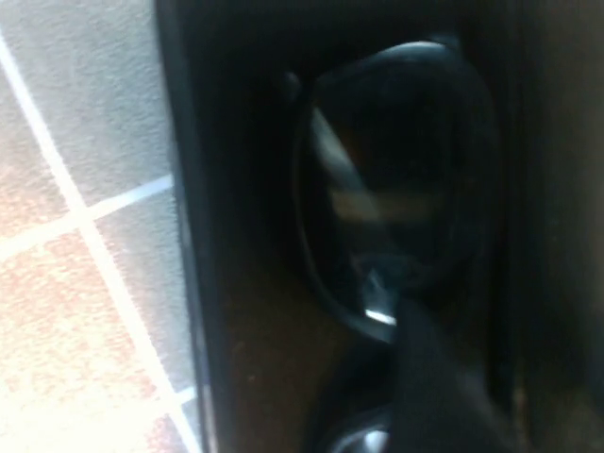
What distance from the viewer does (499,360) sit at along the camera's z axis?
0.13 metres

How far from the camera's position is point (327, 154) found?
0.13 metres

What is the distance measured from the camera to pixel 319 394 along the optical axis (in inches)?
5.19

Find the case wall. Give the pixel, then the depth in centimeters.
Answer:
[190,190], 12.8 centimeters

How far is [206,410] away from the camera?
0.14 m

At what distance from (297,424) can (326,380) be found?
12 millimetres

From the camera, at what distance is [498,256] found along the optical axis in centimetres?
13.3

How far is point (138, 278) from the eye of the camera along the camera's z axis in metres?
0.13

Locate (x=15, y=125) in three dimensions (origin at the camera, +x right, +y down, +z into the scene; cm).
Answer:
(-6.0, -2.3, 12.4)

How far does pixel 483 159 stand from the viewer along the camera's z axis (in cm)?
13.2

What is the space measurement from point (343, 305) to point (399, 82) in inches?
2.05

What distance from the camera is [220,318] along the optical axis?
13.0 cm

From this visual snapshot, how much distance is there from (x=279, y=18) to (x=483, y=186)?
60mm

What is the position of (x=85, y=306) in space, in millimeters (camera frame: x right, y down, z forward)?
(-48, 17, 131)
